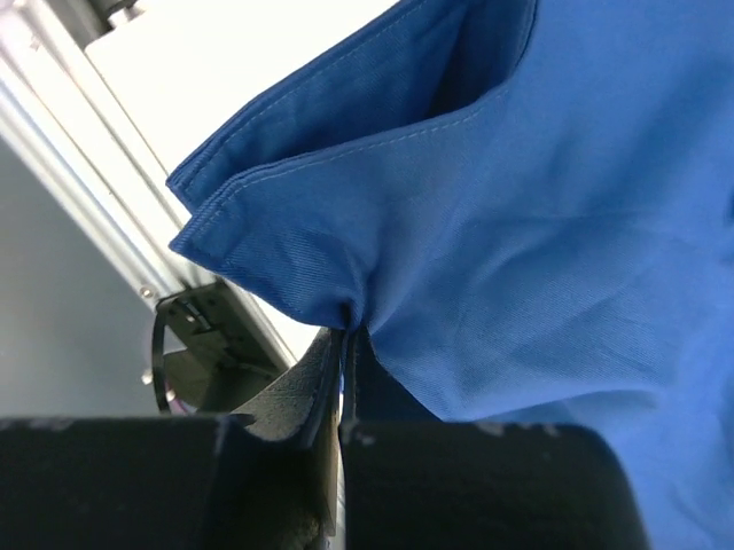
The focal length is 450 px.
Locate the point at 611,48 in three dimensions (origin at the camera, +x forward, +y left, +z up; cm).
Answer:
(17.5, -9.7, 9.1)

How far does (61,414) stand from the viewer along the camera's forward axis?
1.570 ft

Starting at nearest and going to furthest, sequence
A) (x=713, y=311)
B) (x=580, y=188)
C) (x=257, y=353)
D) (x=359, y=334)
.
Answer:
(x=359, y=334) < (x=580, y=188) < (x=713, y=311) < (x=257, y=353)

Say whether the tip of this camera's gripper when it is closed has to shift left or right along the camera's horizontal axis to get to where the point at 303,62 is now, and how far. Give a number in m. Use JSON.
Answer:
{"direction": "left", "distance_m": 0.026}

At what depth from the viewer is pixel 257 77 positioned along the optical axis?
23.5cm

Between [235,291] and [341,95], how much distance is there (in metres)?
0.23

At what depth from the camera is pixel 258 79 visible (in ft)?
0.77

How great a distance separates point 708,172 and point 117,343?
43.5 cm

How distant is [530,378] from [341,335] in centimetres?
13.9

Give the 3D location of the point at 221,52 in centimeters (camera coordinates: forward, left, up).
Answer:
(23.1, 7.4, 11.8)

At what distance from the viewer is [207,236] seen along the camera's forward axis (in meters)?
0.11

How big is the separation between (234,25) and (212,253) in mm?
164

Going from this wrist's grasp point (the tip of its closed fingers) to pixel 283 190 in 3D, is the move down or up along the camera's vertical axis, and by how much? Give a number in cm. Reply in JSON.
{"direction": "up", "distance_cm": 4.1}

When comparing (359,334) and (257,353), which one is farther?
(257,353)

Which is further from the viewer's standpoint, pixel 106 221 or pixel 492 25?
pixel 106 221

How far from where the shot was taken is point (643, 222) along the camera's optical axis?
0.22m

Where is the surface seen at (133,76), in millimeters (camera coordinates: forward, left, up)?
(246, 128, 113)

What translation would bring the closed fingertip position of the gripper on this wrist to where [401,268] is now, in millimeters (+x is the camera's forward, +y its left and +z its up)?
(0, -17, 21)

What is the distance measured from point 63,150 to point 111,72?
0.07 m

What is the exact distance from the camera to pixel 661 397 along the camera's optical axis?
0.876ft

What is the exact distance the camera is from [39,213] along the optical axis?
316 millimetres

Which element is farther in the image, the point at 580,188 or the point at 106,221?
the point at 106,221

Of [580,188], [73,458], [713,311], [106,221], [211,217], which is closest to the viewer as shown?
[73,458]

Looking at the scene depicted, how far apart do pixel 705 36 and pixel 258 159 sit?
18.6 cm

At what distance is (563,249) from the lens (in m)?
0.22

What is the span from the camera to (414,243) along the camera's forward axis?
0.15m

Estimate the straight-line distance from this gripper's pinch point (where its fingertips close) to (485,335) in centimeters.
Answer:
9.6
